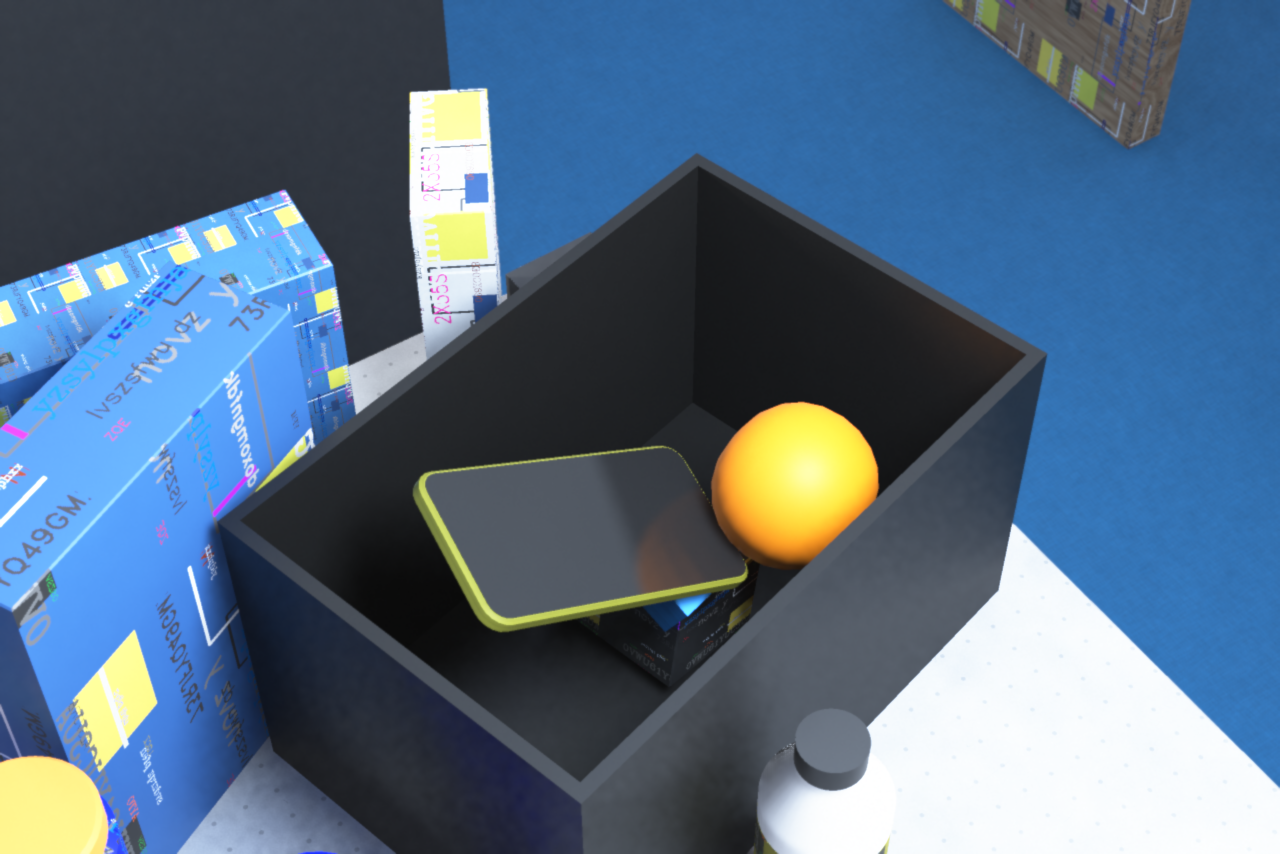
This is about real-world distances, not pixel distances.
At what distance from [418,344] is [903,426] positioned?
0.959 ft

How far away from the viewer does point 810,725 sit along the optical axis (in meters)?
0.830

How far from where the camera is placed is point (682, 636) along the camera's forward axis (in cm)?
96.6

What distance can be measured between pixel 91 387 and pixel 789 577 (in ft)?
1.221

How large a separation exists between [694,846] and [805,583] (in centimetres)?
13.3

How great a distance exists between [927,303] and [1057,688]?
0.203m

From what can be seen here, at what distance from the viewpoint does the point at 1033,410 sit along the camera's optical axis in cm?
93.6

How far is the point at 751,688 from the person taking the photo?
2.751ft

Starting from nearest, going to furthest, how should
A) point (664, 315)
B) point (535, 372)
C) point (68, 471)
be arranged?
1. point (68, 471)
2. point (535, 372)
3. point (664, 315)

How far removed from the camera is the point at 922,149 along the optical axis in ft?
8.775

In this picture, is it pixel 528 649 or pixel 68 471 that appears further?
pixel 528 649

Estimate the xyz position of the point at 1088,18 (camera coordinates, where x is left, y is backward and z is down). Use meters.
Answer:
(-0.561, -2.623, -0.511)

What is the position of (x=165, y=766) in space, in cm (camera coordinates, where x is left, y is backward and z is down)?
(20.4, -90.1, 14.6)

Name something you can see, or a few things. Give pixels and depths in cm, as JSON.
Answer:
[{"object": "bottle", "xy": [825, 792], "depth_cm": 82.8}]

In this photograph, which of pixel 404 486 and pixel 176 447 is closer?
pixel 176 447

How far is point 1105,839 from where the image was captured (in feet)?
3.102

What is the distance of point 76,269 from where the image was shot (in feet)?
3.127

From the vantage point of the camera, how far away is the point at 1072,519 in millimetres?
2272
